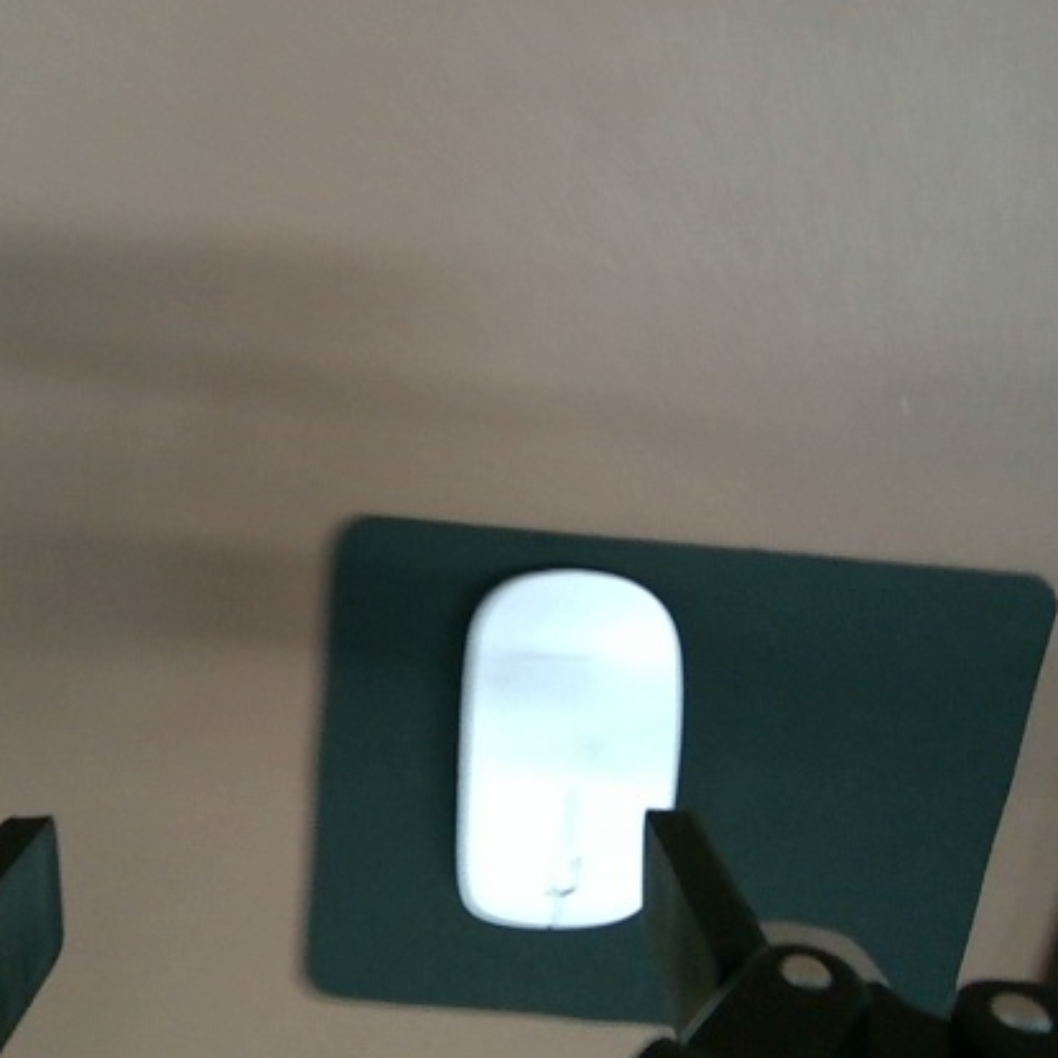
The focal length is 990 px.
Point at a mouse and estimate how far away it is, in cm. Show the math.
Location: (569, 745)
Edges: (457, 747), (679, 752)
Size in the image = √((679 − 457)² + (752 − 747)²) = 222 px
Actual size ≈ 6.3 cm
Depth = focal length × actual size / size in the image = 990 × 6.3 / 222 = 28.1 cm
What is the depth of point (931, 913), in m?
0.31
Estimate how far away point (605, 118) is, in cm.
24.8
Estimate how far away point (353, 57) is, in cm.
24.5
